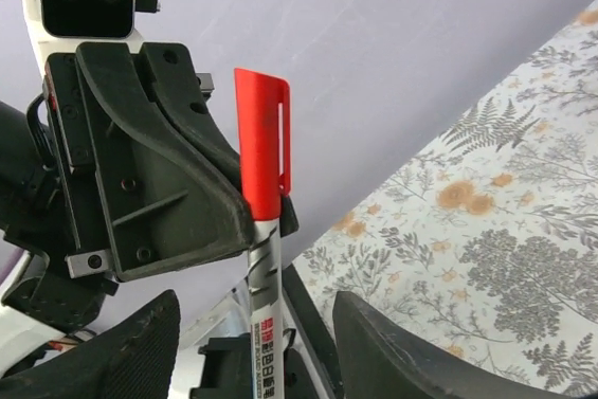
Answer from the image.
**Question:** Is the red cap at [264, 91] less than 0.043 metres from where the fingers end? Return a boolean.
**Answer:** false

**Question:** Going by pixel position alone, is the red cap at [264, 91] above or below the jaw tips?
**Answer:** above

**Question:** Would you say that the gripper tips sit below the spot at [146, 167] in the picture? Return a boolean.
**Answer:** true

